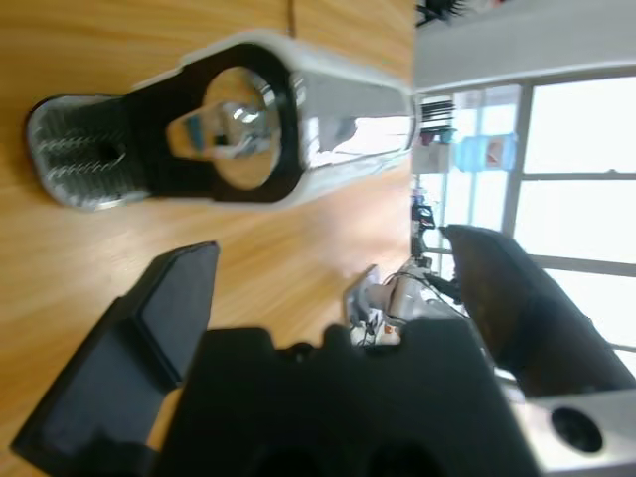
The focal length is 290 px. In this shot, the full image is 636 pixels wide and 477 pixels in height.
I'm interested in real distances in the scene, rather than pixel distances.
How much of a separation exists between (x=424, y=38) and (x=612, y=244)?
1881 mm

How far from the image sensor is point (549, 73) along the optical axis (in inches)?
67.08

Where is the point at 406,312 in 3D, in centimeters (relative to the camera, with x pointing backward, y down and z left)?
(-66.8, 12.4, -18.6)

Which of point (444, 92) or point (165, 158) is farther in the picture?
point (444, 92)

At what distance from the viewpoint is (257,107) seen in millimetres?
166

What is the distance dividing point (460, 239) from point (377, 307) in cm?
63.4

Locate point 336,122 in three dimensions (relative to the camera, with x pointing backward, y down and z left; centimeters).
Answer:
(-18.3, -8.4, -0.7)

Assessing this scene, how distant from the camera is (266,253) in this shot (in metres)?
0.457

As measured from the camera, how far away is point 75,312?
0.850 feet

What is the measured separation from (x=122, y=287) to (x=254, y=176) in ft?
0.659

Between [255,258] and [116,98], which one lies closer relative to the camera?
[116,98]

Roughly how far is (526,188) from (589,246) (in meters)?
0.615

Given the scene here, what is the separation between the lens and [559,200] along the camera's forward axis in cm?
203.4

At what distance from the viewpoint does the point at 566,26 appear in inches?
58.51

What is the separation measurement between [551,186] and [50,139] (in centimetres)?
256.3

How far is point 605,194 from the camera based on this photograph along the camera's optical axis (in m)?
1.908

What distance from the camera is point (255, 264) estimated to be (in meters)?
0.440

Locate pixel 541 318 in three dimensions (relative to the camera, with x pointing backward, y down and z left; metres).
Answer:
(-0.072, 0.015, -0.053)

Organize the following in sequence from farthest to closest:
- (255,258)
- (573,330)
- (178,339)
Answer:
(255,258)
(178,339)
(573,330)

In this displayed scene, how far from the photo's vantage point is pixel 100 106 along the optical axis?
23.5 centimetres

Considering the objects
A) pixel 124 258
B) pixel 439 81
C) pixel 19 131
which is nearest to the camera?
pixel 19 131

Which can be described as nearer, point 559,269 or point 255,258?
point 255,258

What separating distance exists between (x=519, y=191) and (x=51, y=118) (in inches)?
98.97
